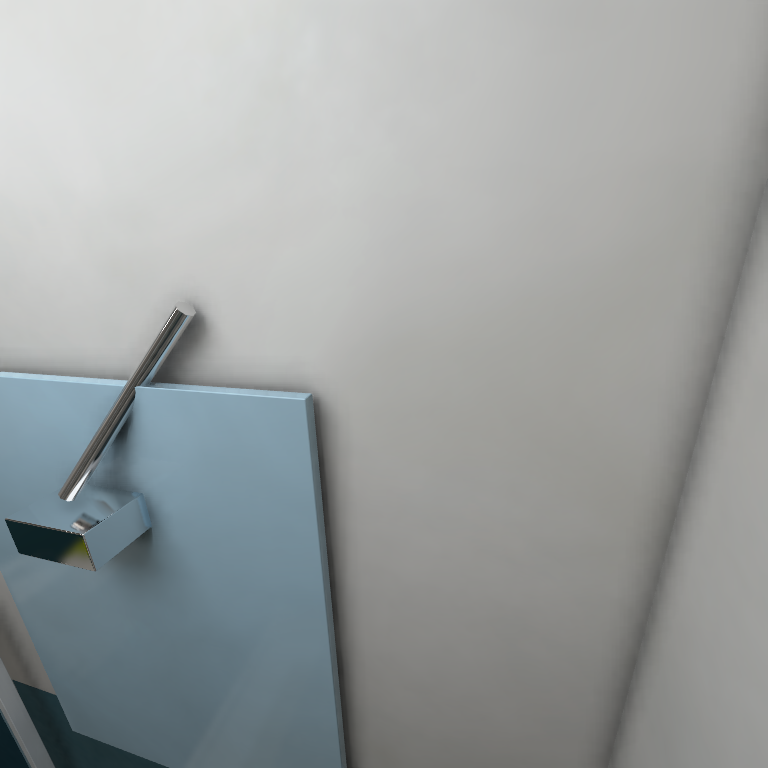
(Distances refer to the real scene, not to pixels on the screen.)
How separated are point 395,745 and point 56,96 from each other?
3.421 feet

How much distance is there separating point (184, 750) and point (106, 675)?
0.23 metres

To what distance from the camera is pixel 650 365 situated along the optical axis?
0.35 meters

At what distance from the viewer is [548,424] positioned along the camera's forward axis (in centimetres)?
39.5

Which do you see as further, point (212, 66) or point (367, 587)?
point (367, 587)

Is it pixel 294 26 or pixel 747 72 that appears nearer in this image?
pixel 747 72

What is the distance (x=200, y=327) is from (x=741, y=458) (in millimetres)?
561

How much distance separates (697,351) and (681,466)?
0.12 meters

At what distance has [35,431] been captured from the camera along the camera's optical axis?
1.868 feet

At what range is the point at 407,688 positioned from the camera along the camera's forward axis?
0.58 metres

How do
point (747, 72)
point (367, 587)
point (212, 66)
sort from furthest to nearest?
1. point (367, 587)
2. point (212, 66)
3. point (747, 72)

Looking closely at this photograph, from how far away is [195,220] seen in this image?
1.393 ft

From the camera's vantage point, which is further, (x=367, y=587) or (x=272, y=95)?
(x=367, y=587)

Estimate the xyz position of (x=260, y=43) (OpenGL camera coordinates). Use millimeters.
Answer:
(-116, 321, -351)

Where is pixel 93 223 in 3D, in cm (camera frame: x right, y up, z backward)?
(-35.9, 19.8, -46.0)

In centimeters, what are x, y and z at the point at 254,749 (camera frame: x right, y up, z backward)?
(-24.4, -68.9, -70.2)

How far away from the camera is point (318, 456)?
0.48 meters

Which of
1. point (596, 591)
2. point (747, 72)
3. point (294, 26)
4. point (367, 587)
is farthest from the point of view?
point (367, 587)

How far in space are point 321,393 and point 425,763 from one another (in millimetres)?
673

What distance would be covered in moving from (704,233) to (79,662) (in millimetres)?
1228

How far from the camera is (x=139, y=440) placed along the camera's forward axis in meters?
0.52

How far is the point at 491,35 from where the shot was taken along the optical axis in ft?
1.00

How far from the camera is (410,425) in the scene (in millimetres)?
437
